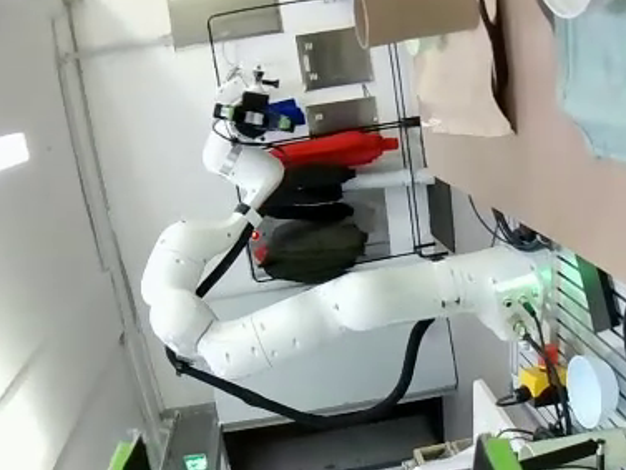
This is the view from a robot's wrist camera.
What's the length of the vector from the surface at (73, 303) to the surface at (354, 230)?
My estimate is 1997 mm.

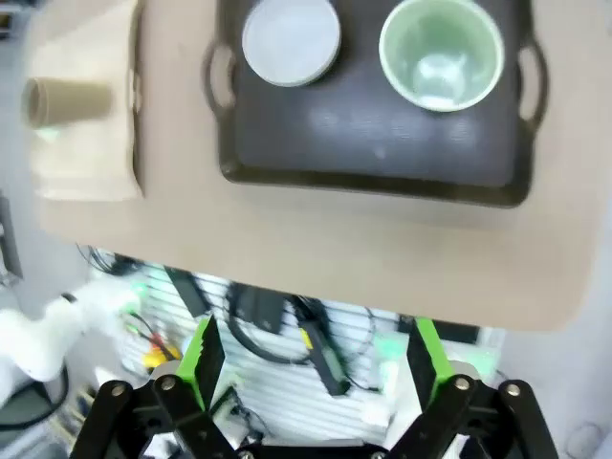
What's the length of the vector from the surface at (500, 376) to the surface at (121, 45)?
My estimate is 1709 mm.

